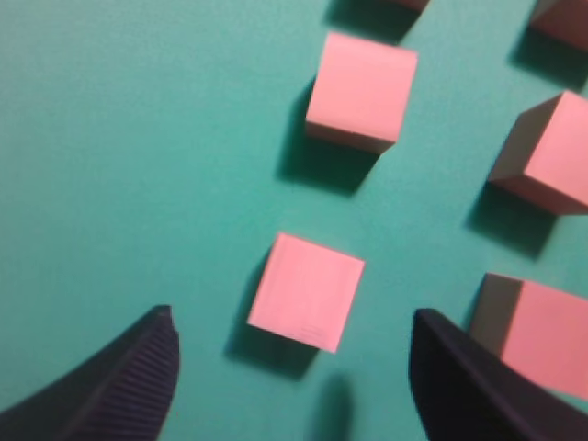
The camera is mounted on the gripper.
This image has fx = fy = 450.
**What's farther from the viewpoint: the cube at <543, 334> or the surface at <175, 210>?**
It would be the surface at <175, 210>.

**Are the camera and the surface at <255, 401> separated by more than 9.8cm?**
yes

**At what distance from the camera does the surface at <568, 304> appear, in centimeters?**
Depth: 14.3cm.

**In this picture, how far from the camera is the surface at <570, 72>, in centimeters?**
17.2cm or so.

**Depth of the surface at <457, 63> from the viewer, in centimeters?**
Roughly 17.3cm.

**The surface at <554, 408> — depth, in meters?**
Looks like 0.076m.

